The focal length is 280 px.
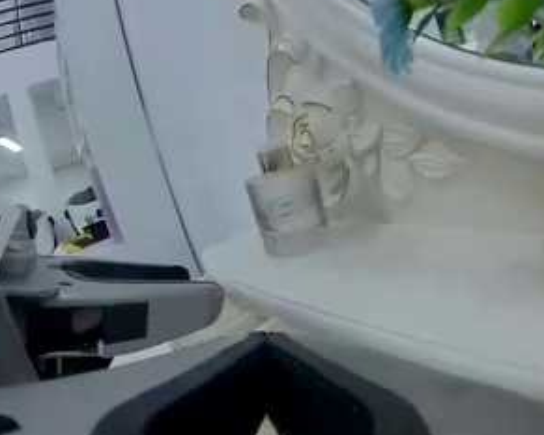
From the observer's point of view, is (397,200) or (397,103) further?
(397,200)

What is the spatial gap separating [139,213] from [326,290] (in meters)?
1.085

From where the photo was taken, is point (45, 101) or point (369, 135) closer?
point (369, 135)

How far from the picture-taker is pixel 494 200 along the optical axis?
17.3cm

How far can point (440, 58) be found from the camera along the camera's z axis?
0.153m

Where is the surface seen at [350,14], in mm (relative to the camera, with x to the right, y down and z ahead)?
(64, -162, 189)

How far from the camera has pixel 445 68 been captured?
0.152 meters

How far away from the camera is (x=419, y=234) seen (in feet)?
0.733

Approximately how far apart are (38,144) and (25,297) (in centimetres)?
343.8

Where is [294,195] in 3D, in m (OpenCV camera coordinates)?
(0.019, -0.019, 0.242)

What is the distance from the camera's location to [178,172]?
0.983 meters

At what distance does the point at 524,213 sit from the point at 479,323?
101 millimetres

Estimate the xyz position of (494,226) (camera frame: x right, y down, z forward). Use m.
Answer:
(0.164, 0.009, 0.178)

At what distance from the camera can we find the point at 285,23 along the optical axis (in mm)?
250

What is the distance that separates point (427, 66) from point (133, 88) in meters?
1.201

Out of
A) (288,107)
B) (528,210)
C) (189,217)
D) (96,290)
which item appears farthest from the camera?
(189,217)

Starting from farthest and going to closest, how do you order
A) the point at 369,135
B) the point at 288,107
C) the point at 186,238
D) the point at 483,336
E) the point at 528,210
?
the point at 186,238 → the point at 288,107 → the point at 369,135 → the point at 528,210 → the point at 483,336

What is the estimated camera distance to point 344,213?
288 millimetres

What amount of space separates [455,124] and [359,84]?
0.091m

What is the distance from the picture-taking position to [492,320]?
0.368 feet

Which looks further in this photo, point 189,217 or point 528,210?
point 189,217

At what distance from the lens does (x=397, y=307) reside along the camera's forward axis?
0.490ft

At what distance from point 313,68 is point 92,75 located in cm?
111.9
